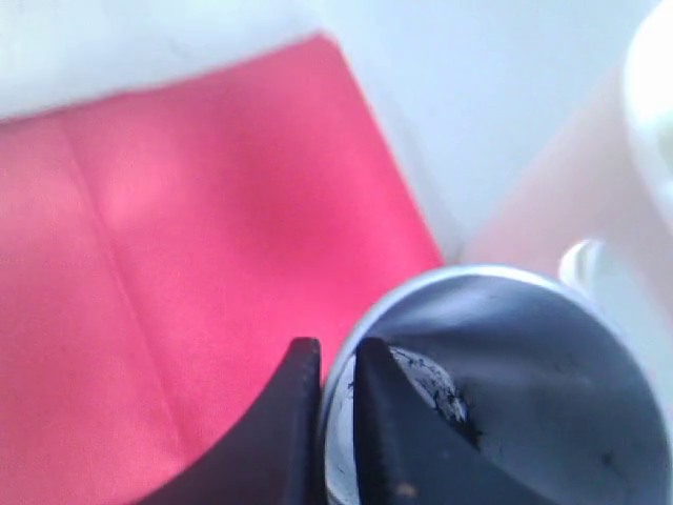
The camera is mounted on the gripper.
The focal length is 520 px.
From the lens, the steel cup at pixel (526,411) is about 142 millimeters away.
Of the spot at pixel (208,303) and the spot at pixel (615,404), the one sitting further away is the spot at pixel (208,303).
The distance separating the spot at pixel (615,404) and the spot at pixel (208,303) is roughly 171 millimeters.
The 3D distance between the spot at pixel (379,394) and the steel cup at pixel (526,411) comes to 72 millimeters.
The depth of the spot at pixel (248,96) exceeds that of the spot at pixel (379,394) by 191 millimeters.
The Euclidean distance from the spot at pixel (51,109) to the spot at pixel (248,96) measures 99 millimeters.
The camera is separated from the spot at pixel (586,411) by 127 millimeters.
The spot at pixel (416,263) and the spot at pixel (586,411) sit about 139 millimeters from each other.
